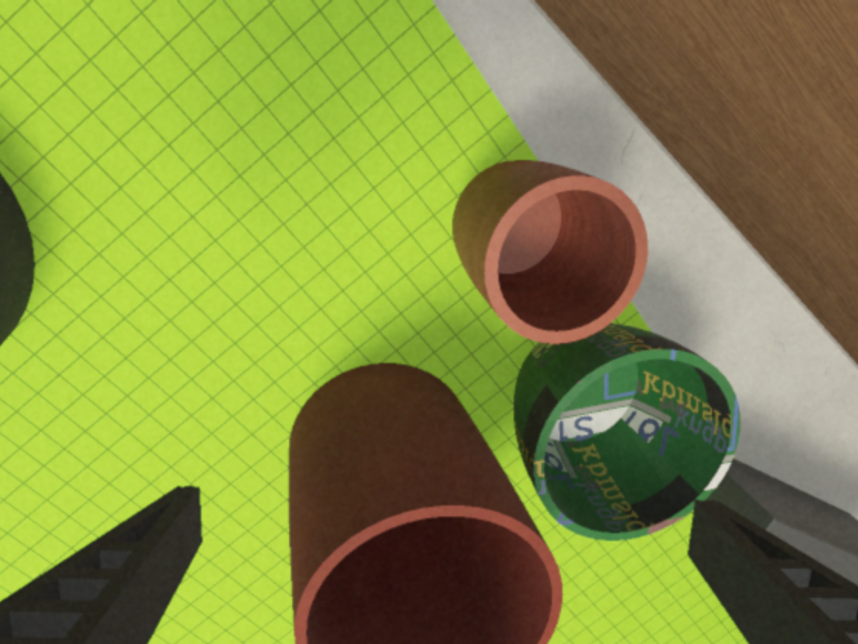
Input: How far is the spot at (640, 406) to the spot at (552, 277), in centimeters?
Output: 8 cm.
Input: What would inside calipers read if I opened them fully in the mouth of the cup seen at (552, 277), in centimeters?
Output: 5 cm.
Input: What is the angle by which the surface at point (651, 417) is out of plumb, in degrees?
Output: 17°.
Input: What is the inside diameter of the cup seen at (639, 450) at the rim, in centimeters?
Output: 8 cm.
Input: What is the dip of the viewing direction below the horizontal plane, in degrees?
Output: 66°.
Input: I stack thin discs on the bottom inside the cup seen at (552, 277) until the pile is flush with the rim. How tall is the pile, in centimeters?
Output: 6 cm.
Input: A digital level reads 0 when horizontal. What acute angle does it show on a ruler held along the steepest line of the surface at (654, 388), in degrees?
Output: 72°.
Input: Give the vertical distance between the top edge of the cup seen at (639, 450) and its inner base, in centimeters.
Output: 6 cm.
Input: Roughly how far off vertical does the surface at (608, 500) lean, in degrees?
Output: 7°.
